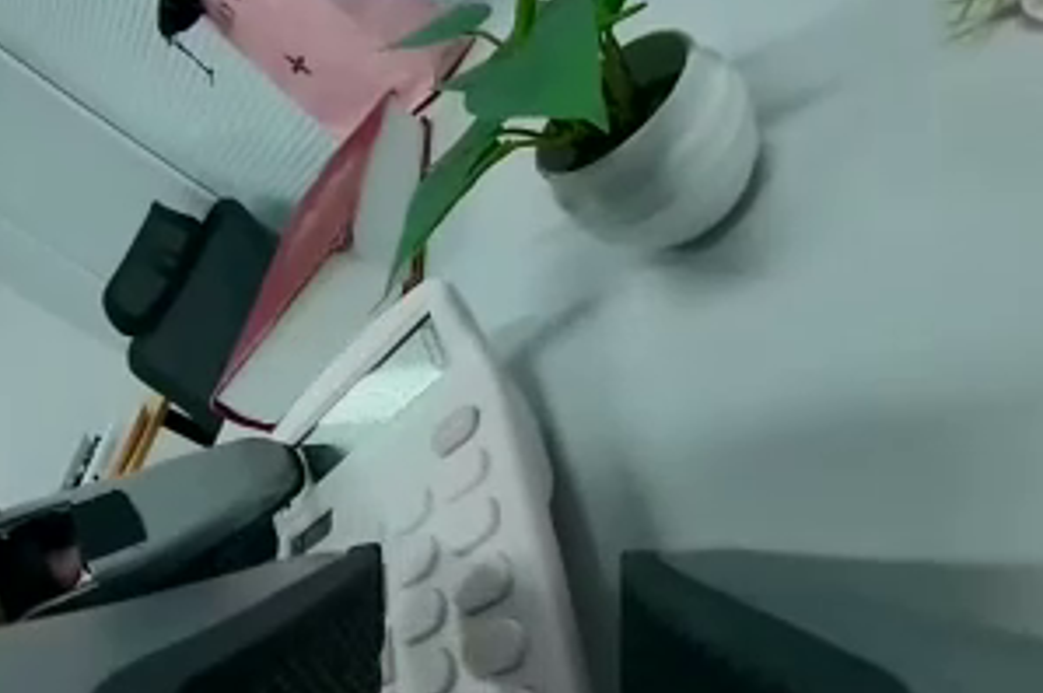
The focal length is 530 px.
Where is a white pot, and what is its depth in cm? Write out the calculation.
Position in the image: (677, 173)
Endpoints: (601, 235), (726, 66)
Apparent size = sqrt((726 - 601)**2 + (235 - 66)**2) = 210 px
Actual size ~ 5.4 cm
Depth = focal length * actual size / apparent size = 530 * 5.4 / 210 = 13.6 cm
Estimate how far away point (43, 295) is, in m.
2.323
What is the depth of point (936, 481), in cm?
7.6
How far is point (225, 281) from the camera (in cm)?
118.6
